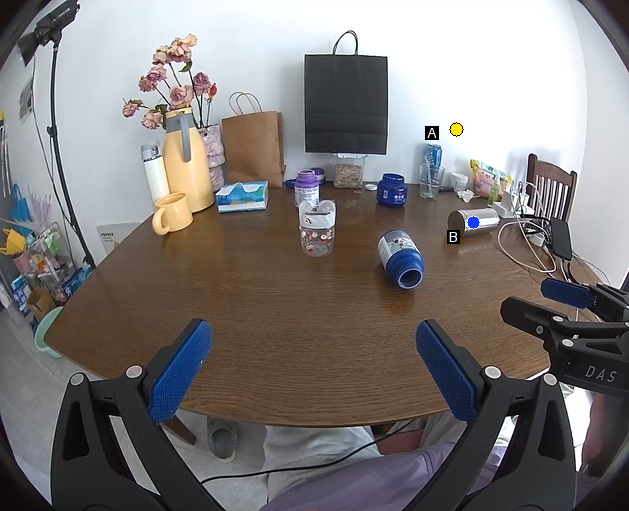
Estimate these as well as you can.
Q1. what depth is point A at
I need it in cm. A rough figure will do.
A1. 72 centimetres.

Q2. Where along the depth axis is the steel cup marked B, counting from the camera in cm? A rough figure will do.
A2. 47 centimetres.

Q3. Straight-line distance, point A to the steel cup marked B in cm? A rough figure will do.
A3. 50 centimetres.

